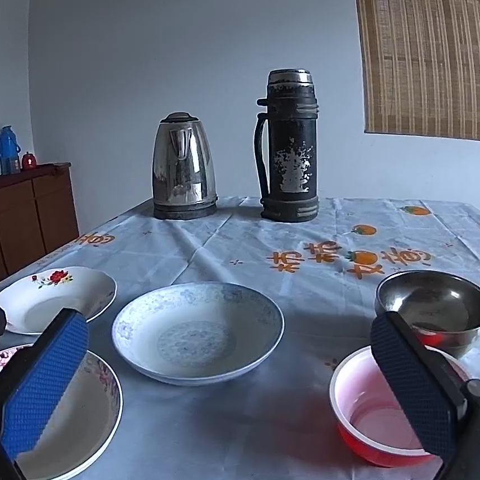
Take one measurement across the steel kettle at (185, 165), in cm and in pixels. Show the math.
Actual size ~ 14.4 cm
Opposite edges: (153, 165), (212, 165)
Size in pixels = 212 - 153 = 59 px
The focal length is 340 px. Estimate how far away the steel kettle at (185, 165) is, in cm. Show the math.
Depth = focal length * actual size / size in pixels = 340 * 14.4 / 59 = 83.0 cm
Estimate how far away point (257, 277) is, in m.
0.49
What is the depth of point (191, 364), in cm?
31.1
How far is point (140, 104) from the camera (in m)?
2.19
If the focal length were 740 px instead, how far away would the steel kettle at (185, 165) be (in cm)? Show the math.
Depth = focal length * actual size / size in pixels = 740 * 14.4 / 59 = 180.6 cm
